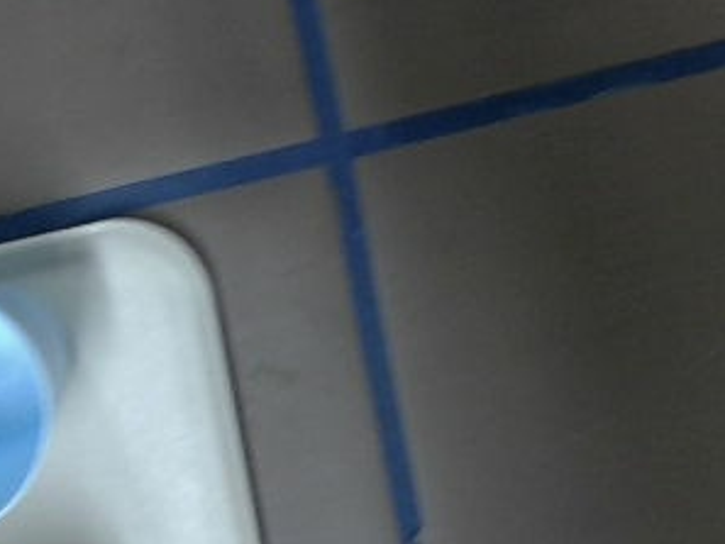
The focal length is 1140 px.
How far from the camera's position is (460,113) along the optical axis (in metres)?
0.419

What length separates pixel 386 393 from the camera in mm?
433

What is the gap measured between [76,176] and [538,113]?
0.171 m

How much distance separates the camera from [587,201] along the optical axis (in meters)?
0.427

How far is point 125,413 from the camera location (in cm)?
42.4

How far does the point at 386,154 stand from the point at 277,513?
14.2cm

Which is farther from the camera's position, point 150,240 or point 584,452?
point 584,452

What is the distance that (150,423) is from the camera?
42.5cm

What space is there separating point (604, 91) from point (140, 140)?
0.171m

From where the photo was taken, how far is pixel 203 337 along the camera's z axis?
42.1cm

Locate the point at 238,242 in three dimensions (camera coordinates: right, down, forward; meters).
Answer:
(-0.046, -0.011, 0.418)

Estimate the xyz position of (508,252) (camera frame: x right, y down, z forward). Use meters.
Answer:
(0.054, -0.007, 0.428)

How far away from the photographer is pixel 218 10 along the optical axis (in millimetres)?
408

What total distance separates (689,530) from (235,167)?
22.4 centimetres

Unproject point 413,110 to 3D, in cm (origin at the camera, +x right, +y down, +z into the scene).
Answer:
(1.9, -5.9, 41.8)

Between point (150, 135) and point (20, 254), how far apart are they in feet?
0.211

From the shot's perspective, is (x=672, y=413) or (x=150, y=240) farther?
(x=672, y=413)

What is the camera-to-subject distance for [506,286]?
430 mm

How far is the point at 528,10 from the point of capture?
41.4 centimetres
